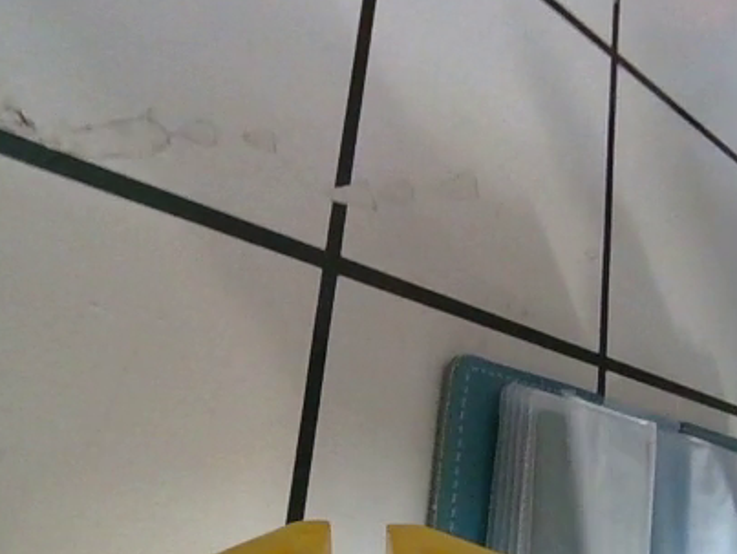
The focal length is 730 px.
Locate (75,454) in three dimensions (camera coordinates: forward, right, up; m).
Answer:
(0.108, -0.045, -0.027)

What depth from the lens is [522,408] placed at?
0.16 meters

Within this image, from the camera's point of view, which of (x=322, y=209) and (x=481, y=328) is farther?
(x=481, y=328)

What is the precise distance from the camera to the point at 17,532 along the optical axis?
0.10 meters

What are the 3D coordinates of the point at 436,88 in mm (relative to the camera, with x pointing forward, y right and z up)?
(175, 16, 45)

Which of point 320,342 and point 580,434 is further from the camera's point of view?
point 580,434

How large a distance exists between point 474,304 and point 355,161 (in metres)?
0.05

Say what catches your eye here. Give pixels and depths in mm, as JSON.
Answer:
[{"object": "teal card holder", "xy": [469, 434], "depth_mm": 160}]

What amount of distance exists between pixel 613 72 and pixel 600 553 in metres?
0.15

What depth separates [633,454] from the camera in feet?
0.62

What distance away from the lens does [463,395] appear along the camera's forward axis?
6.32 inches

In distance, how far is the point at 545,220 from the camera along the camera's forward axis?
7.80 inches

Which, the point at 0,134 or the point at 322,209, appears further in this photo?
the point at 322,209

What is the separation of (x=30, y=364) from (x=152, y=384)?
2.0 cm

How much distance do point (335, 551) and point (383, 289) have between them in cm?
5.4

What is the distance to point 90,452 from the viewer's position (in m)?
0.11

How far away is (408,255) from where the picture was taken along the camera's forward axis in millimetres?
161

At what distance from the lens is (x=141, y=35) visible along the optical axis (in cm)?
12.5
